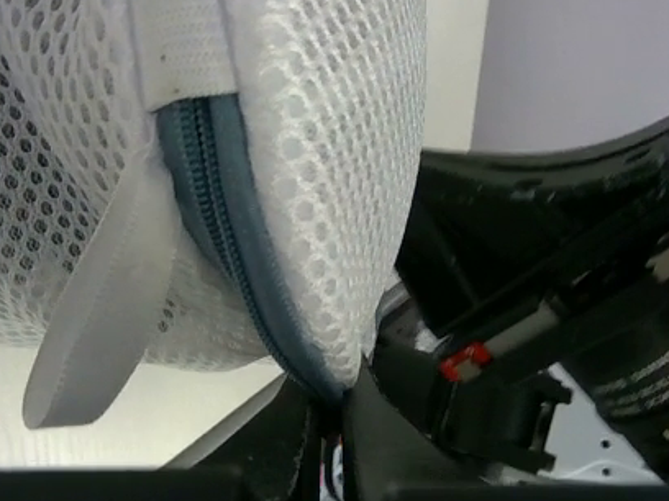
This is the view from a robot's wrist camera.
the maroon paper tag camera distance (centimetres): Not visible
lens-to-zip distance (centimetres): 9.5
